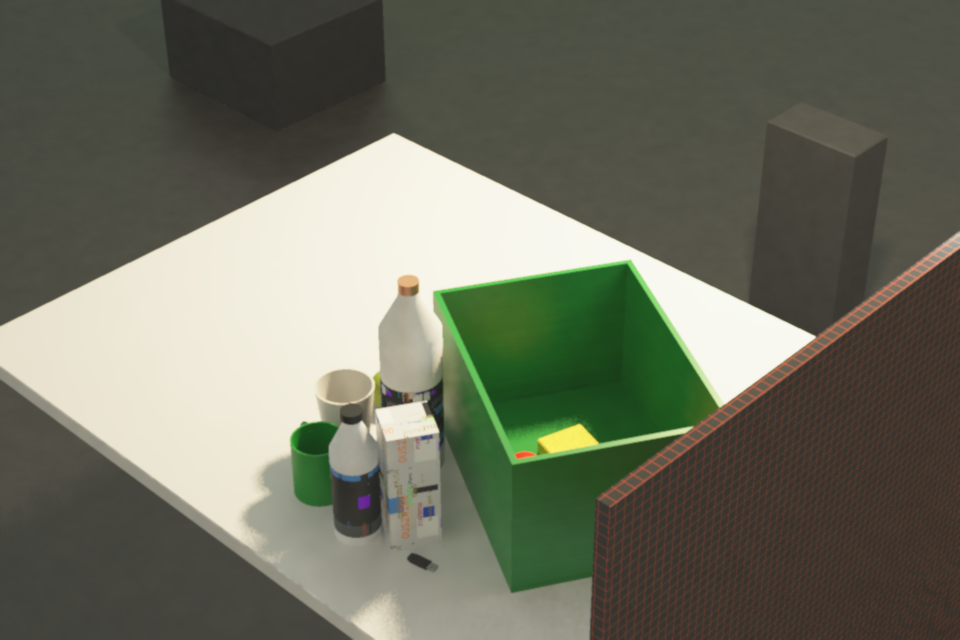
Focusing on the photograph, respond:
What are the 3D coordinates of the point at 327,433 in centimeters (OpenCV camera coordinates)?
(-21.5, 16.0, 242.4)

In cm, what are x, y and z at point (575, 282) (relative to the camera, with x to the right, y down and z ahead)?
(13.9, -5.5, 250.3)

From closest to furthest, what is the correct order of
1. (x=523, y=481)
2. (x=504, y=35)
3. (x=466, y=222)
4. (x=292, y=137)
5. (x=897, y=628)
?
(x=523, y=481), (x=897, y=628), (x=466, y=222), (x=292, y=137), (x=504, y=35)

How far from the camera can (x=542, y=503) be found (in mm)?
2189

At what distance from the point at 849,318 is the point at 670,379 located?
1.528 ft

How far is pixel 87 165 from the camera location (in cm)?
498.7

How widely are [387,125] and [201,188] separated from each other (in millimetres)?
628

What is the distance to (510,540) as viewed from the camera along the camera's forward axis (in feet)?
7.273

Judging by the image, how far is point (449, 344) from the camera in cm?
239.6

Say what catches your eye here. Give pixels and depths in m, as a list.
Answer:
- mug (312, 462): 2.360 m
- plug (422, 562): 2.300 m

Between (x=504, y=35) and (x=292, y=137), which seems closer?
(x=292, y=137)

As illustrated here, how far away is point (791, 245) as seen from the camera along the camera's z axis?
13.779 feet

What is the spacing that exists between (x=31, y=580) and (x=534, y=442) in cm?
151.4

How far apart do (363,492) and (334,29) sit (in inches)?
121.10

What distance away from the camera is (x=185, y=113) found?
524.3cm

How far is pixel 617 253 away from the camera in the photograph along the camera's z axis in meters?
2.934

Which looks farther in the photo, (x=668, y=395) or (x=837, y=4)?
(x=837, y=4)

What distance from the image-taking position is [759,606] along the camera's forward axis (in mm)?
2087
